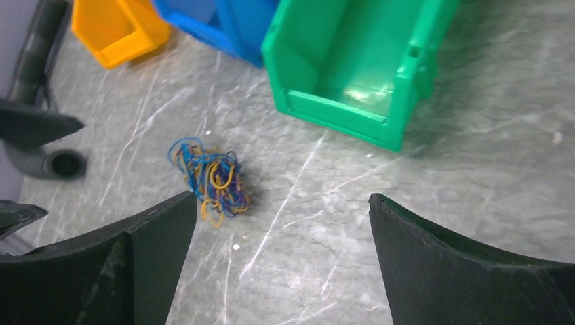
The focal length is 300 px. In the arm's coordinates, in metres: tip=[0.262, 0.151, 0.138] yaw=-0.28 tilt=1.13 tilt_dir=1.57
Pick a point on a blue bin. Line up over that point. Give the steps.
Blue bin: at (226, 23)
Where the gripper would land: (361, 205)
Error right in the image ≈ -0.084 m
Error up in the image ≈ 0.156 m
Image right, in the arm's axes = (cos(yaw), sin(yaw)) = (cos(-0.28), sin(-0.28)) = (0.961, -0.276)
Image up, in the arm's axes = (-sin(yaw), cos(yaw)) = (0.276, 0.961)
Move = error right × image right + error up × image up = -0.084 × (0.961, -0.276) + 0.156 × (0.276, 0.961) = (-0.038, 0.173) m
New position = tip + move = (0.262, 0.151) + (-0.038, 0.173) = (0.224, 0.324) m
Length of the move = √((-0.038)² + 0.173²) = 0.177 m
Lined up to begin with (within 0.02 m)? 0.177 ≥ 0.02, so no
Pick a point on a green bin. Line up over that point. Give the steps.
Green bin: at (350, 49)
Where the gripper would land: (361, 205)
Error right in the image ≈ -0.002 m
Error up in the image ≈ 0.149 m
Image right, in the arm's axes = (cos(yaw), sin(yaw)) = (cos(-0.28), sin(-0.28)) = (0.961, -0.276)
Image up, in the arm's axes = (-sin(yaw), cos(yaw)) = (0.276, 0.961)
Move = error right × image right + error up × image up = -0.002 × (0.961, -0.276) + 0.149 × (0.276, 0.961) = (0.039, 0.144) m
New position = tip + move = (0.262, 0.151) + (0.039, 0.144) = (0.301, 0.295) m
Length of the move = √(0.039² + 0.144²) = 0.149 m
Lined up to begin with (within 0.02 m)? 0.149 ≥ 0.02, so no
